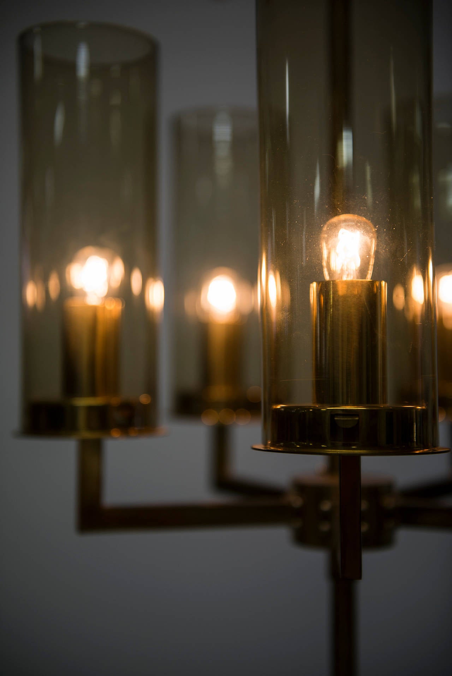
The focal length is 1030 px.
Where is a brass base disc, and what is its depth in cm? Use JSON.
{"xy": [350, 430], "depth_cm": 47.8}
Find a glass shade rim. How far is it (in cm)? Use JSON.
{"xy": [81, 25], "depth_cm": 65.3}
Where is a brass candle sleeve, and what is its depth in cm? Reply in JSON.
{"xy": [348, 342], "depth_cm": 48.7}
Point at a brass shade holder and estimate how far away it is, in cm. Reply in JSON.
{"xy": [91, 417], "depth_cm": 61.0}
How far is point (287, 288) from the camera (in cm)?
50.6
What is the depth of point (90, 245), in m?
0.659
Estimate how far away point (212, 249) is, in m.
0.840
